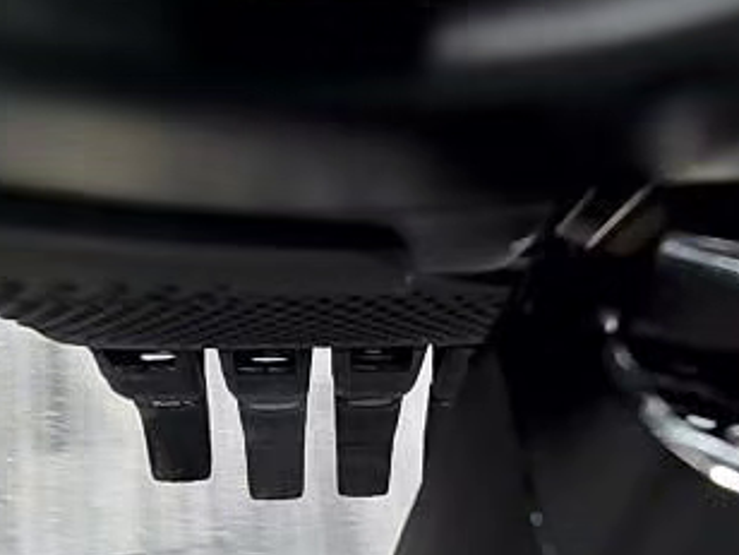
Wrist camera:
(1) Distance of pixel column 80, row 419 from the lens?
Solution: around 62.4 centimeters
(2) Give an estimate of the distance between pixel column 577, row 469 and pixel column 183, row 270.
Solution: around 4.0 centimeters
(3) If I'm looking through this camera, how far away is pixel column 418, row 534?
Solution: around 7.8 centimeters
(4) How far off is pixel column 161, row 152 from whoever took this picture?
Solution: around 5.8 centimeters
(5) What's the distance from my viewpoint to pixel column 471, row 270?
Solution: around 6.9 centimeters
